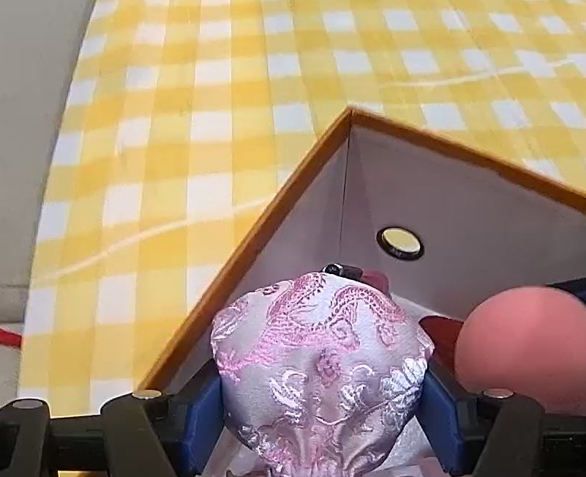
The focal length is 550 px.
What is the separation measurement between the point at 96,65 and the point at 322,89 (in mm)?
185

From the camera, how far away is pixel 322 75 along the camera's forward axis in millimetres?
387

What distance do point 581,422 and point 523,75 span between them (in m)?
0.372

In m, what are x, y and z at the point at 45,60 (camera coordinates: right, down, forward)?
(-0.216, -0.153, 0.422)

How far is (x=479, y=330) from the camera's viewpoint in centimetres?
15.5

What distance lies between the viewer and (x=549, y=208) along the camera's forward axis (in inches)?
7.26

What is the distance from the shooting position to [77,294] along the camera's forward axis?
28.4 centimetres

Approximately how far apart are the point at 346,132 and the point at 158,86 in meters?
0.232

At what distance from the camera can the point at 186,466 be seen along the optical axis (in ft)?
0.313

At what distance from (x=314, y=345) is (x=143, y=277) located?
0.608ft

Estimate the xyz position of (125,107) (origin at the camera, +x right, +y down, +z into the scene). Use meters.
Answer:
(-0.120, -0.093, 0.371)

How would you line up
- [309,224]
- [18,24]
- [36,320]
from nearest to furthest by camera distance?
1. [309,224]
2. [36,320]
3. [18,24]

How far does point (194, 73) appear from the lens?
1.287 ft

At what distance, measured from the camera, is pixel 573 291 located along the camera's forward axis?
164 millimetres

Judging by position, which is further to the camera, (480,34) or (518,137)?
(480,34)

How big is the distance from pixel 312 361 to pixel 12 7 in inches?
21.43

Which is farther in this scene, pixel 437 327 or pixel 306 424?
pixel 437 327

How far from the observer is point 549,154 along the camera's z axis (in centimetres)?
33.9

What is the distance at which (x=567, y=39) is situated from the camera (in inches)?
16.92

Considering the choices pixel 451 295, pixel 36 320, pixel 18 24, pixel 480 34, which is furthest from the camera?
pixel 18 24

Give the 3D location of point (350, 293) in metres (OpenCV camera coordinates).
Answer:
(0.014, 0.014, 0.136)

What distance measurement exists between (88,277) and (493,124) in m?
0.280

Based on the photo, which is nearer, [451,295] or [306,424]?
[306,424]
